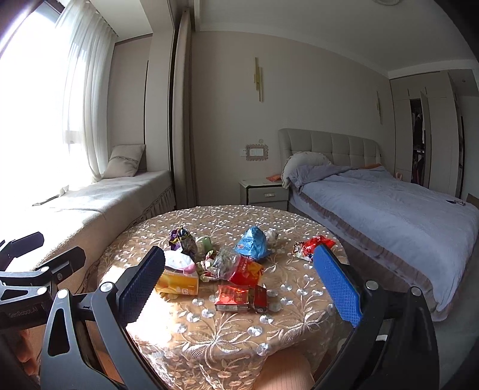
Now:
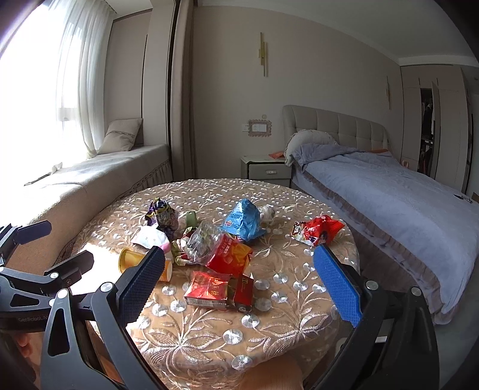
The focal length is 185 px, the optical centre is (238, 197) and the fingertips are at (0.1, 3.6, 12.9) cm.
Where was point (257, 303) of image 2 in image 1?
[270, 306]
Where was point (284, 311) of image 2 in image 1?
[291, 310]
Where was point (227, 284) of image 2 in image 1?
[247, 292]
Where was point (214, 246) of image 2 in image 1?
[233, 265]
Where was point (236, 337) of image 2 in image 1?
[257, 331]
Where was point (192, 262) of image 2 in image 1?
[216, 278]
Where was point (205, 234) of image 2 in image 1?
[224, 256]
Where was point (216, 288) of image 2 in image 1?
[240, 296]
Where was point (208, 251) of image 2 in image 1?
[228, 269]
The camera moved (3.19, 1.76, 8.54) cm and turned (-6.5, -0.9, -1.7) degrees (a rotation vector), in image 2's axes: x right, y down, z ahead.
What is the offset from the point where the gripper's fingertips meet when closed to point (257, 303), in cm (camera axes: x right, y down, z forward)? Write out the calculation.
Same point in image 1: (270, 306)
Lens distortion: too large to triangulate
Depth ≈ 23.9 cm
Right of the camera ≈ 2.8 cm
Down from the camera ≈ 15.5 cm
From the fingertips = (right, down, depth) − fingertips = (2.8, 15.5, 23.9) − (0.1, 3.6, 12.9) = (2.7, 11.9, 11.0) cm
Between the fingers? no
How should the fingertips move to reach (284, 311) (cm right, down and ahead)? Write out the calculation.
Same point in image 1: (291, 310)
Lens distortion: too large to triangulate
Depth ≈ 22.0 cm
Right of the camera ≈ 6.5 cm
Down from the camera ≈ 16.2 cm
From the fingertips = (right, down, depth) − fingertips = (6.5, 16.2, 22.0) − (0.1, 3.6, 12.9) = (6.4, 12.6, 9.1) cm
Between the fingers? no
